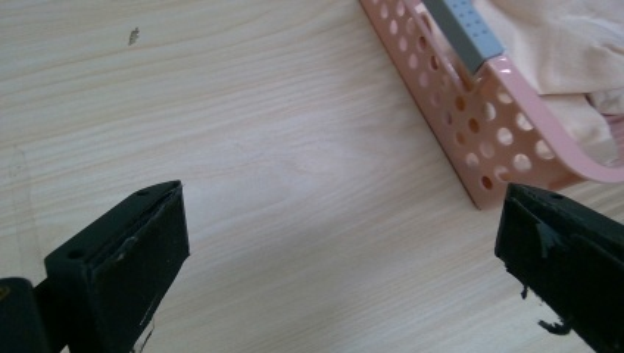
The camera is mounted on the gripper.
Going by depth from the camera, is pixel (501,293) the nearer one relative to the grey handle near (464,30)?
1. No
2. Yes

1. No

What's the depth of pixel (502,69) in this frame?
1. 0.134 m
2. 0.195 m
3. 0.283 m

1. 0.134 m

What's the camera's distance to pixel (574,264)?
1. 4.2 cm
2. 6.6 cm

2. 6.6 cm

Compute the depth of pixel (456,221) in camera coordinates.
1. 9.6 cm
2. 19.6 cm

2. 19.6 cm

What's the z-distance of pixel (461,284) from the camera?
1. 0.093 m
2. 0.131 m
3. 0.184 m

3. 0.184 m

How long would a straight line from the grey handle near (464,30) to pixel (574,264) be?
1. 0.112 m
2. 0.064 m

1. 0.112 m

